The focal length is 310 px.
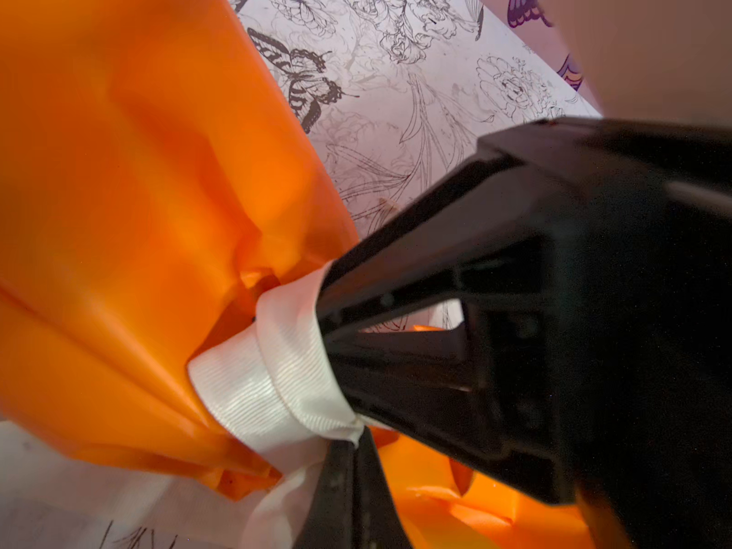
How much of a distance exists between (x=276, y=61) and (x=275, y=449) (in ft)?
0.77

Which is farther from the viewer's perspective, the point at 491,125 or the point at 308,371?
the point at 491,125

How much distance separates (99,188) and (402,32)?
0.33 metres

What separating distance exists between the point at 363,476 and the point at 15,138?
0.10 m

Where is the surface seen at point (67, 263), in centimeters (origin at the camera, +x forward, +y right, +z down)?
(6.1, -6.2, -0.2)

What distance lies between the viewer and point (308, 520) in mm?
61

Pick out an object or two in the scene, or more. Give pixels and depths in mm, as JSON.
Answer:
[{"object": "bouquet", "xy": [96, 190], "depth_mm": 65}]

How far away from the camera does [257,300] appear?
8.7 cm

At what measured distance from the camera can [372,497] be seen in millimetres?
66

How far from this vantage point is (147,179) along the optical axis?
7.3cm

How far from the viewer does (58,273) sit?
2.37 inches

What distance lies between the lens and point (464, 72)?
326 mm

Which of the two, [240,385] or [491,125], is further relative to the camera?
[491,125]

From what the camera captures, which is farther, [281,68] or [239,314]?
[281,68]

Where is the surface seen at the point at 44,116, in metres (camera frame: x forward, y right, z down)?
(0.060, -0.067, -0.031)

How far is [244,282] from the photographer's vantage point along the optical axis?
8.5 centimetres

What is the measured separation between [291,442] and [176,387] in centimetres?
3.1

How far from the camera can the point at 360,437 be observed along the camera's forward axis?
0.09 m
